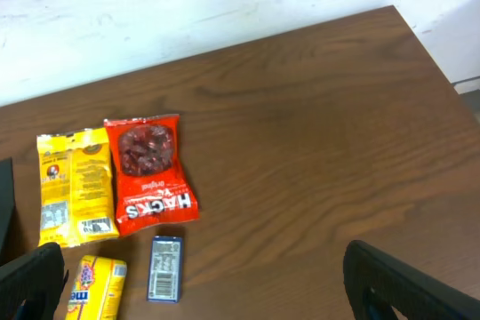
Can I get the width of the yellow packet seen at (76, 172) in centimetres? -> 9.7 cm
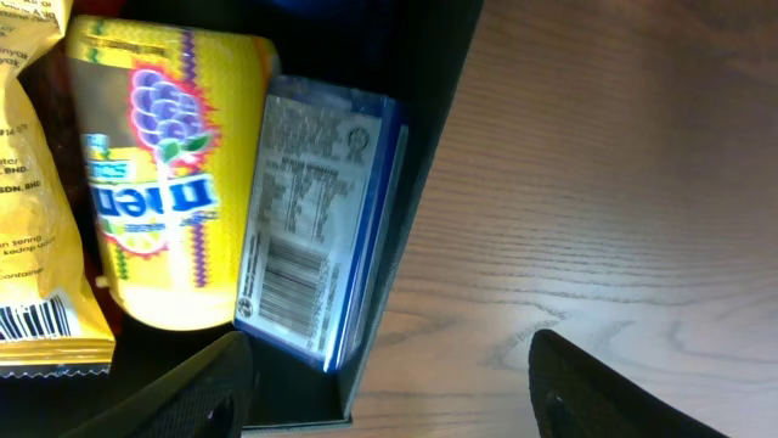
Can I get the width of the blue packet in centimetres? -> 4.0 cm
